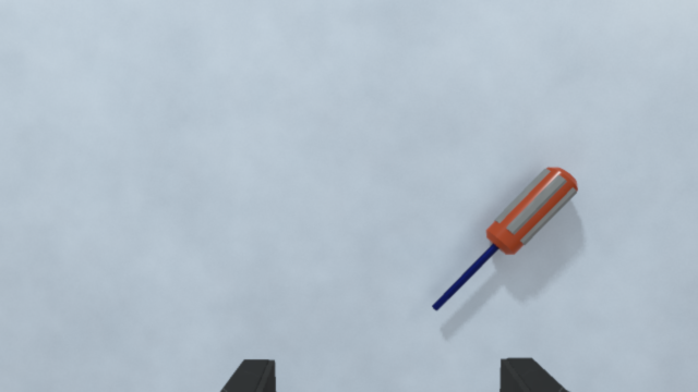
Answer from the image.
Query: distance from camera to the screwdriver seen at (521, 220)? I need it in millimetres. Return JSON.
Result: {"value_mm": 201}
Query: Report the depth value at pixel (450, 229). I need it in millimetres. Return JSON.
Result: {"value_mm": 224}
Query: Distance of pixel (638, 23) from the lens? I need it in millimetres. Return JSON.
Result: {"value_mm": 210}
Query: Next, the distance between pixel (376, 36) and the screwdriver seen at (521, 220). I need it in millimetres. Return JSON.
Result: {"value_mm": 130}
